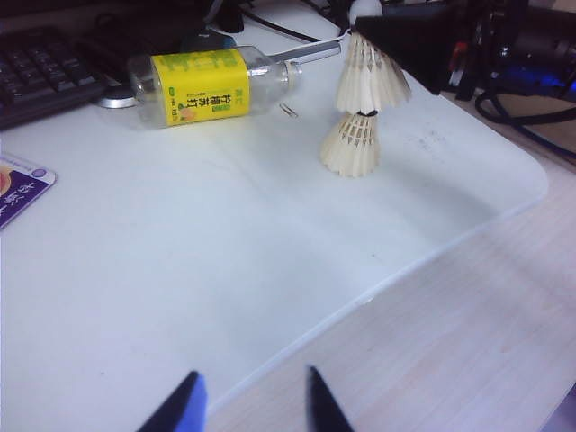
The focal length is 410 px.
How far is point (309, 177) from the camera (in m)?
0.39
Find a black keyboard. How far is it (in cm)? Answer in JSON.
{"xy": [45, 78], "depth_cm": 38.7}
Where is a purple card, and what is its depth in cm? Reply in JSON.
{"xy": [24, 180], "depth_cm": 33.5}
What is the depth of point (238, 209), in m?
0.35
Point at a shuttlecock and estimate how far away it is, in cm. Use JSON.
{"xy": [351, 148], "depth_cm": 38.1}
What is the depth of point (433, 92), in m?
0.30
